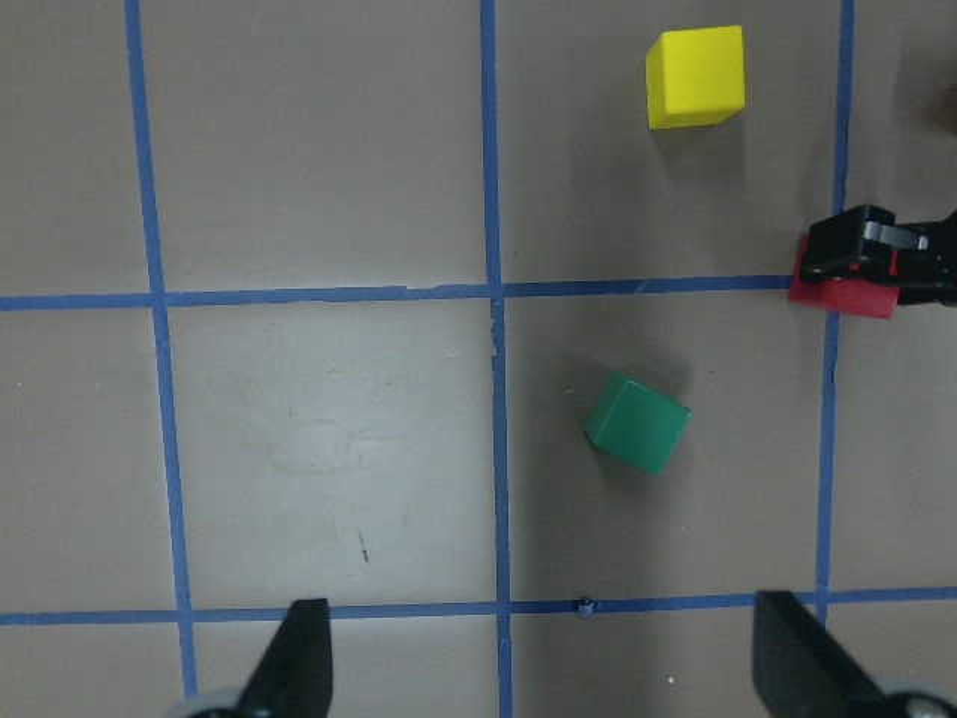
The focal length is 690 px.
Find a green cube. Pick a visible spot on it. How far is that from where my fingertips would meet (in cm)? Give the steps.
Where the fingertips would meet: pixel (536, 610), depth ≈ 16.0 cm
Green cube: pixel (636, 425), depth ≈ 45.2 cm
Forward = object depth - fingertip depth = 45.2 - 16.0 = 29.2 cm
Right of the fingertips ≈ 8.8 cm
Down from the fingertips ≈ -1.6 cm
Distance = √(forward² + right² + down²) = √(29.2² + 8.8² + (-1.6)²) = 30.5 cm
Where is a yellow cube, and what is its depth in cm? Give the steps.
Pixel: (693, 66)
Edge pixels: (647, 81), (743, 73)
Size in pixels = √((743 - 647)² + (81 - 73)²) = 96 px
Physical size ≈ 6.0 cm
Depth = focal length × physical size / size in pixels = 690 × 6.0 / 96 = 43.1 cm
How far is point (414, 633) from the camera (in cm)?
52.4
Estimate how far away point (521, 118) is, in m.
0.475
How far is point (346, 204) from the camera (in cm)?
48.2
